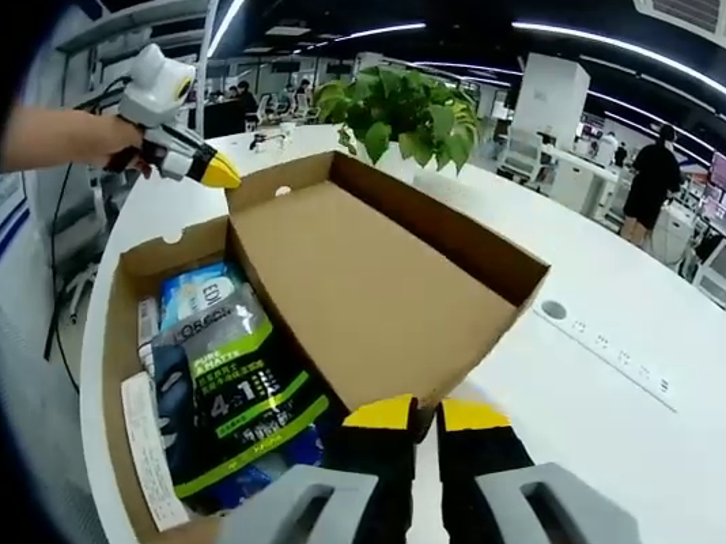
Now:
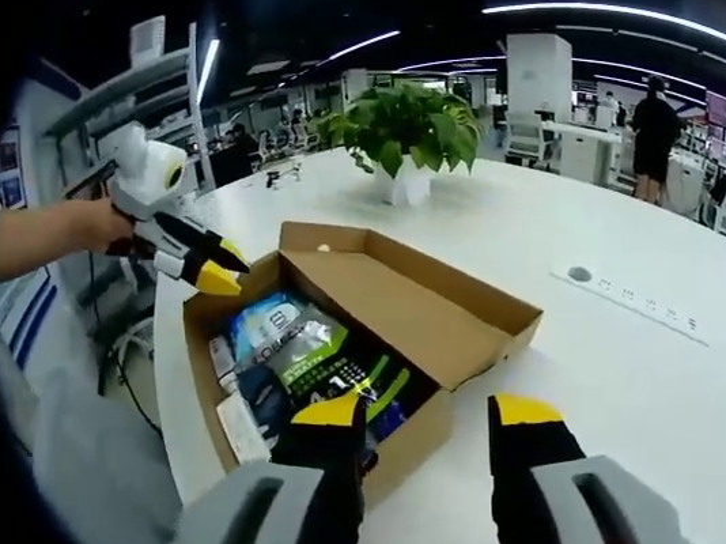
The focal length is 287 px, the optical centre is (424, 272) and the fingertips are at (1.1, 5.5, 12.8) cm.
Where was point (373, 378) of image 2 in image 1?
[286, 396]
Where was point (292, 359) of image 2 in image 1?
[208, 347]
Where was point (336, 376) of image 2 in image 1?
[246, 381]
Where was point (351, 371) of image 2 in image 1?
[265, 380]
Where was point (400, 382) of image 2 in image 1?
[317, 410]
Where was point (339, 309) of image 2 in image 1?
[266, 297]
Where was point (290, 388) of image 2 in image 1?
[196, 382]
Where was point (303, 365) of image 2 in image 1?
[216, 357]
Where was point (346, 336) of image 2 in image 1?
[269, 334]
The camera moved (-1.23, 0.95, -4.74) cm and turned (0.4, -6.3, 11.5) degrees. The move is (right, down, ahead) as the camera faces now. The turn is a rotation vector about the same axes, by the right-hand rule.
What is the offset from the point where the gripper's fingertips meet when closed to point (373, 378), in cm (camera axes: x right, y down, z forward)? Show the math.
In image 1: (286, 396)
Lens distortion: too large to triangulate
Depth by eye ≈ 19.8 cm
Right of the camera ≈ -3.8 cm
Down from the camera ≈ 7.8 cm
Offset = (right, down, depth) - fingertips = (-3.8, 7.8, 19.8) - (1.1, 5.5, 12.8) = (-4.9, 2.3, 7.0) cm
Between the fingers? no
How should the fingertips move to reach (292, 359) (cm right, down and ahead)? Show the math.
In image 1: (208, 347)
Lens distortion: too large to triangulate
Depth by eye ≈ 22.8 cm
Right of the camera ≈ -11.8 cm
Down from the camera ≈ 7.8 cm
Offset = (right, down, depth) - fingertips = (-11.8, 7.8, 22.8) - (1.1, 5.5, 12.8) = (-12.9, 2.3, 10.0) cm
Between the fingers? no
